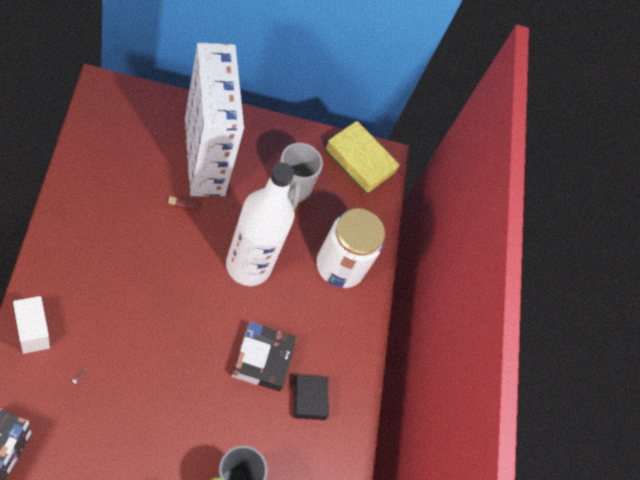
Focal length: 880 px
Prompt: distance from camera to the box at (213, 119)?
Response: Approximately 1.3 m.

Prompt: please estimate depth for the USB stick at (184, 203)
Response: Approximately 1.5 m.

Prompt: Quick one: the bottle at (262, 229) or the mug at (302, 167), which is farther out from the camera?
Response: The mug.

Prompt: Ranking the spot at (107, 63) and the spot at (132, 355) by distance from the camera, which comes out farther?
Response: The spot at (107, 63).

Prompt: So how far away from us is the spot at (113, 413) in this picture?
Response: Approximately 1.3 m.

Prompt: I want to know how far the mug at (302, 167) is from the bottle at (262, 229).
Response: Approximately 0.3 m.

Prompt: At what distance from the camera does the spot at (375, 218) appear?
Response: Approximately 1.4 m.

